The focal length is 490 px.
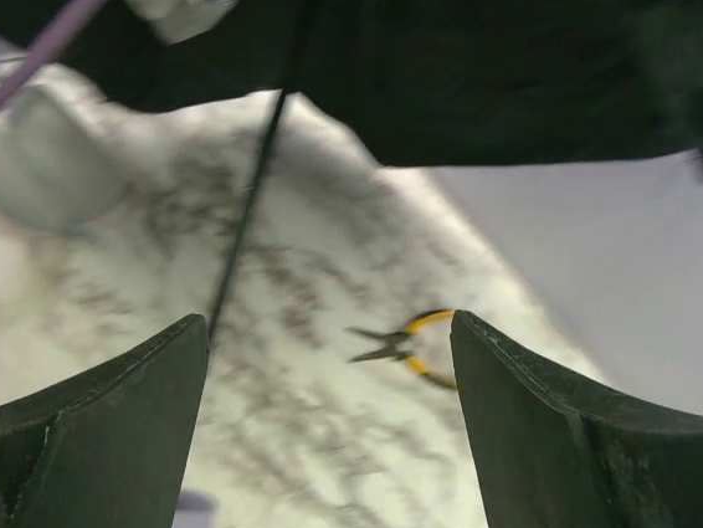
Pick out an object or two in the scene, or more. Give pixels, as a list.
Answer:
- shaft [242,231]

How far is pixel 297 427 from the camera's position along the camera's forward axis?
1.726 feet

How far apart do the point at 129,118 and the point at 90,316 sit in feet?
0.957

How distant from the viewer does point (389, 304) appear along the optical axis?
64.5 centimetres

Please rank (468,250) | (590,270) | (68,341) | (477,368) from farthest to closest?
(468,250) → (590,270) → (68,341) → (477,368)

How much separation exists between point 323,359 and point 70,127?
43.6cm

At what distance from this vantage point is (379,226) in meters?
0.708

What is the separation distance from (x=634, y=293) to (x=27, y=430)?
70.1 centimetres

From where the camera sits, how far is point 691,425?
0.064 meters

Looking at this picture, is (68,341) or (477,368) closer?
(477,368)

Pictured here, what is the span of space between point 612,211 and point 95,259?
621 millimetres

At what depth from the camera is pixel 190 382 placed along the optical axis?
13.1cm

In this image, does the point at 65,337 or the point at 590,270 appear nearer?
the point at 65,337

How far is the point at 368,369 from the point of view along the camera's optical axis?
58.9cm

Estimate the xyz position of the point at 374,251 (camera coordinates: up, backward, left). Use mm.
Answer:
(17, -681, -32)

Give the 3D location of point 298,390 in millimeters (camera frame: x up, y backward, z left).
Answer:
(-142, -547, 59)

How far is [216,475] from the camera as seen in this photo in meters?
0.477

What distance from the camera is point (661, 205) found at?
56.0 cm
